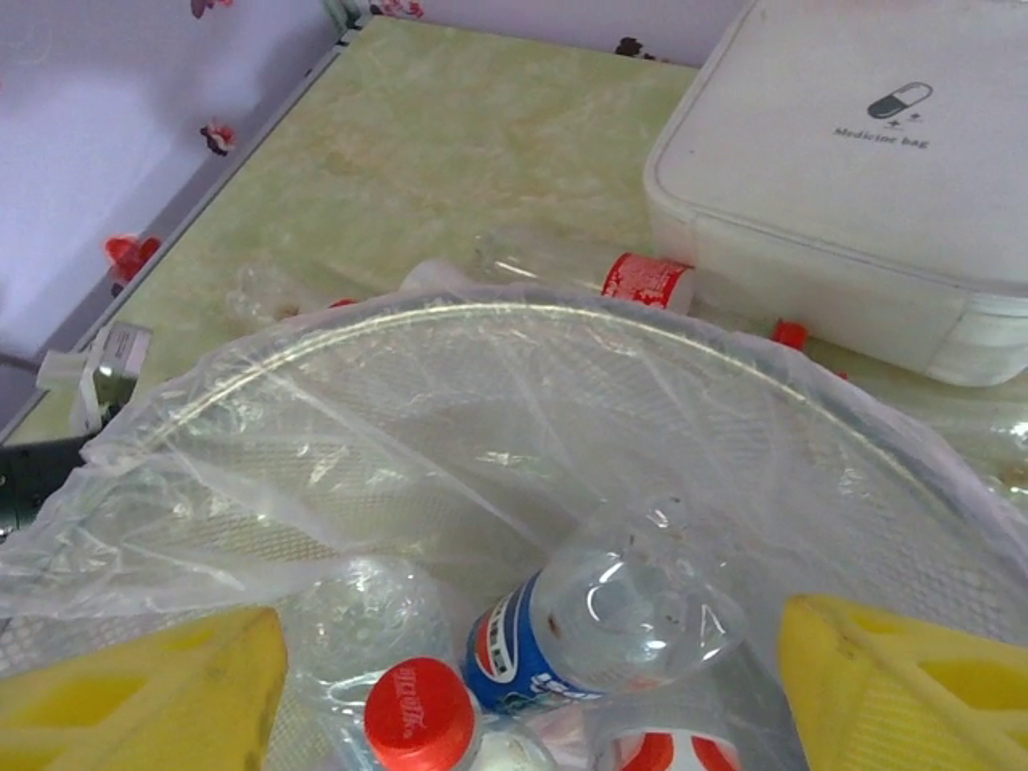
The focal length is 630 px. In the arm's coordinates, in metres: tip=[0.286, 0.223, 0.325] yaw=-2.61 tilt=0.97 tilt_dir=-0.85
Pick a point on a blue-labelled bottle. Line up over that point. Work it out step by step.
Blue-labelled bottle: pixel (619, 619)
Spot straight below the gripper: (638, 688)
Error right in the image ≈ -0.003 m
Error up in the image ≈ 0.020 m
Image right, in the arm's axes = (cos(yaw), sin(yaw)) = (cos(-2.61), sin(-2.61)) = (-0.862, -0.507)
Image up, in the arm's axes = (-sin(yaw), cos(yaw)) = (0.507, -0.862)
Move = error right * image right + error up * image up = -0.003 * (-0.862, -0.507) + 0.020 * (0.507, -0.862) = (0.013, -0.016) m
Goal = tip + move = (0.286, 0.223) + (0.013, -0.016) = (0.299, 0.207) m
Distance to move = sqrt(0.013^2 + (-0.016)^2) = 0.021 m
Lined up already (within 0.02 m)? 0.021 >= 0.02, so no
